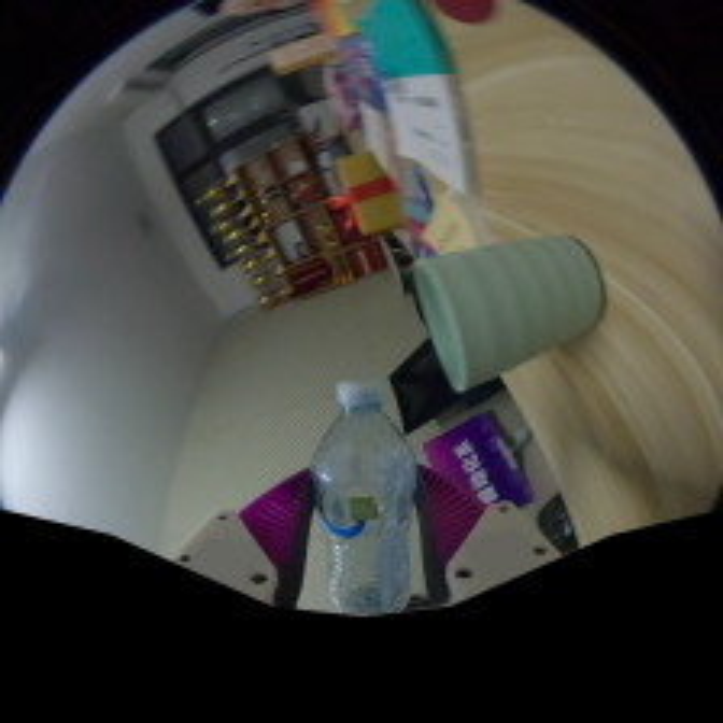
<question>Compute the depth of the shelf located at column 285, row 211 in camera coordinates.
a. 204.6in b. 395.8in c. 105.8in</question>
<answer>c. 105.8in</answer>
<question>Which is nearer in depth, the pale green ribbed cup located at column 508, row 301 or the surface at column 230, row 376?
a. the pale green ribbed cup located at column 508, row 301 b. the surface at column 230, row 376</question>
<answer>a. the pale green ribbed cup located at column 508, row 301</answer>
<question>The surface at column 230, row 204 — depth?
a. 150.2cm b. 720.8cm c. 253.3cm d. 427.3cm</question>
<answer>c. 253.3cm</answer>
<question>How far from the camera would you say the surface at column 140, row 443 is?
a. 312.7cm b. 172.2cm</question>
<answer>b. 172.2cm</answer>
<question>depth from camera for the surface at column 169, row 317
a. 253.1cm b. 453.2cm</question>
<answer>a. 253.1cm</answer>
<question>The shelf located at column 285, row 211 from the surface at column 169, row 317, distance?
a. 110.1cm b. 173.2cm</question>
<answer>b. 173.2cm</answer>
